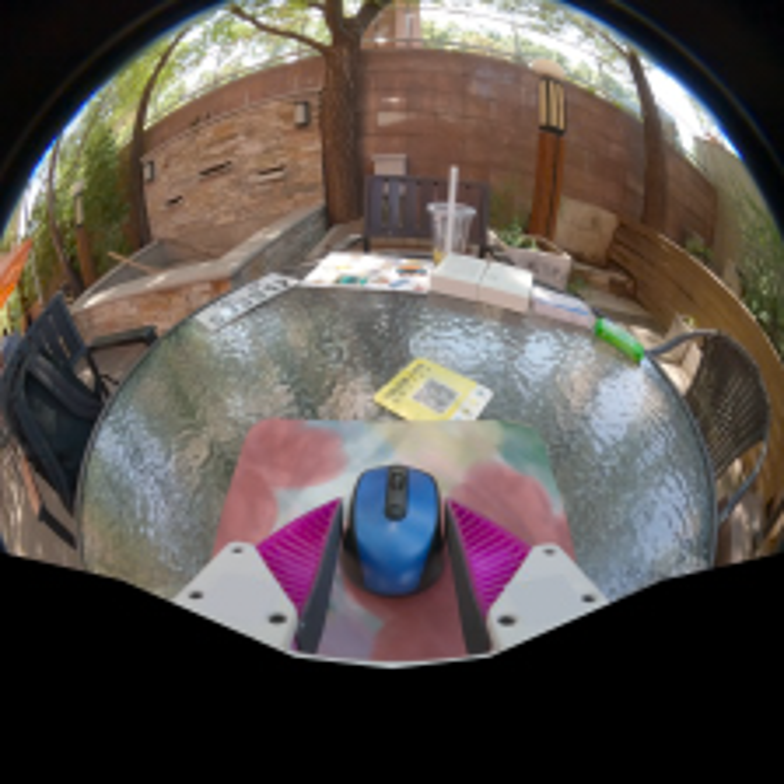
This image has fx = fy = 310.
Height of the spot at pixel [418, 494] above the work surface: 4.0 cm
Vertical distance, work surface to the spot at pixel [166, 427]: 0.0 cm
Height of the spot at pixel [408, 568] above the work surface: 3.9 cm
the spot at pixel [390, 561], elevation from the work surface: 4.2 cm
